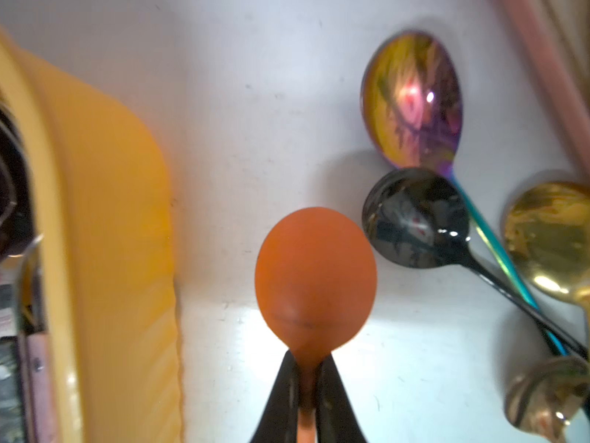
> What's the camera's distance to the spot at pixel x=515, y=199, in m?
Close to 0.106 metres.
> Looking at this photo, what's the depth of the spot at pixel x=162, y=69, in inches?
Approximately 4.4 inches.
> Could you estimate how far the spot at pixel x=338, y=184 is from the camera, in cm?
Looks like 11.1 centimetres.
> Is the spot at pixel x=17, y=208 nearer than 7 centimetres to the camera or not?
nope
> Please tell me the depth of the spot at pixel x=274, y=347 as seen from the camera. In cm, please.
About 12.5 centimetres from the camera.
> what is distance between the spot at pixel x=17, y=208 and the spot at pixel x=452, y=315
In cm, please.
The distance is about 19.6 centimetres.
